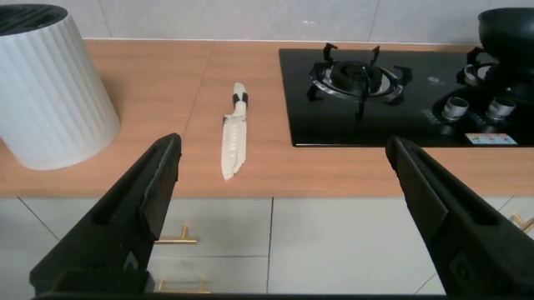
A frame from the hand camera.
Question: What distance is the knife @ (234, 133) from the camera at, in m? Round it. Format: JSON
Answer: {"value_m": 0.45}

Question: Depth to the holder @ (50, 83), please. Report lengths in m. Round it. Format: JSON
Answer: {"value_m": 0.34}

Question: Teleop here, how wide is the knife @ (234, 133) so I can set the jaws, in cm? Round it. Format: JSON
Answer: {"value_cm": 4}

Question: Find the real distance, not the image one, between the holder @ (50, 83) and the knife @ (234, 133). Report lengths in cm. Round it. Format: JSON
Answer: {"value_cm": 26}

